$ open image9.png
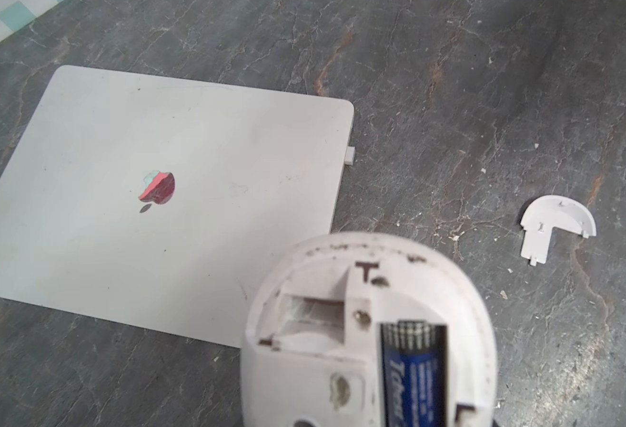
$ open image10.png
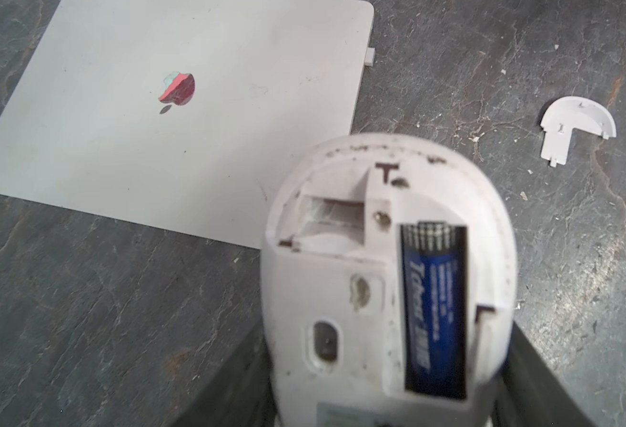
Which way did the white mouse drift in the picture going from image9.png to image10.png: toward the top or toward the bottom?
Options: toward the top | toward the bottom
toward the top
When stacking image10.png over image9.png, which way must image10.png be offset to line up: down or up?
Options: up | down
down
